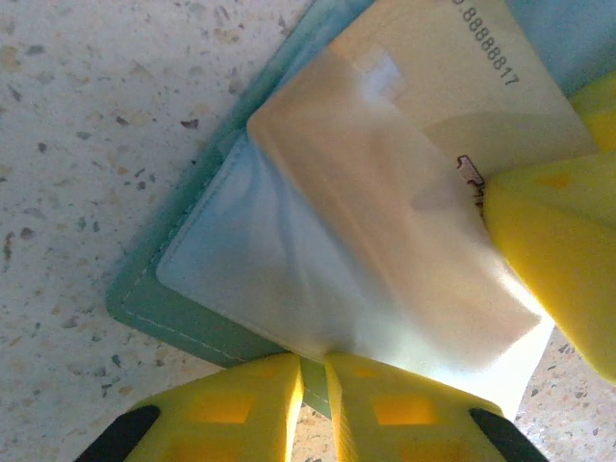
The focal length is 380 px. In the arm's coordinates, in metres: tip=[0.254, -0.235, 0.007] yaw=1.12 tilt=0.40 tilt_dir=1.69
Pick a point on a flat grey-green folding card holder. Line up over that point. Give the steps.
Flat grey-green folding card holder: at (207, 326)
Spot straight below the gripper: (313, 368)
Offset right in the image ≈ -0.025 m
Offset up in the image ≈ 0.015 m
Image right, in the arm's axes = (cos(yaw), sin(yaw)) = (cos(1.12), sin(1.12)) = (0.436, 0.900)
Image up, in the arm's axes = (-sin(yaw), cos(yaw)) = (-0.900, 0.436)
Move = offset right * image right + offset up * image up = -0.025 * (0.436, 0.900) + 0.015 * (-0.900, 0.436) = (-0.024, -0.016) m
Target = tip + move = (0.254, -0.235) + (-0.024, -0.016) = (0.230, -0.251) m
Length of the move = sqrt((-0.024)^2 + (-0.016)^2) = 0.029 m
Lined up before the move (within 0.02 m)? 0.029 >= 0.02, so no
